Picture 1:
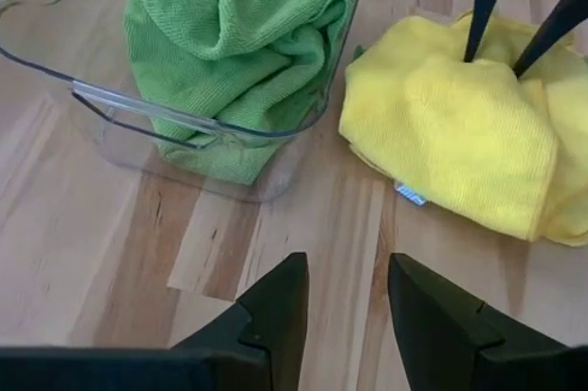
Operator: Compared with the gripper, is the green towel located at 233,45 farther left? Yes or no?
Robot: Yes
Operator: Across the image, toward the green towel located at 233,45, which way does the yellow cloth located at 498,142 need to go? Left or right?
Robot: Left
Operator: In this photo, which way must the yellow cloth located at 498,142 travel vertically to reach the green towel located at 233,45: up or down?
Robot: Up
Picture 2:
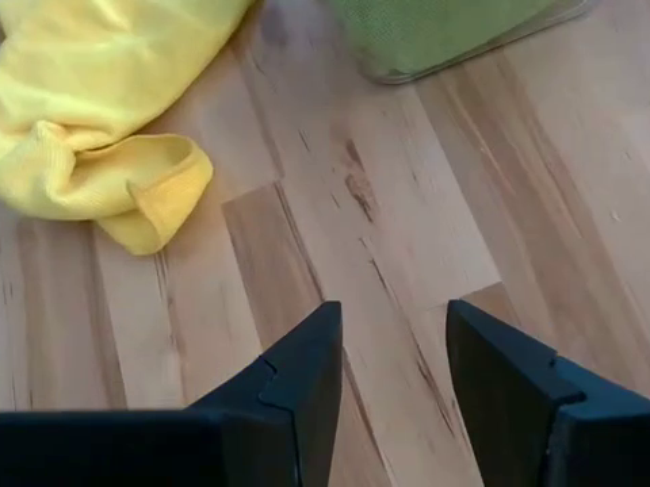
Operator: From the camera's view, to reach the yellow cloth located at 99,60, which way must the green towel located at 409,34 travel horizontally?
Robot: Left
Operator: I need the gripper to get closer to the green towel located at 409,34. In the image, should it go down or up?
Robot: Up
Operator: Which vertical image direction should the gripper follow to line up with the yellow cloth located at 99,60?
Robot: Up
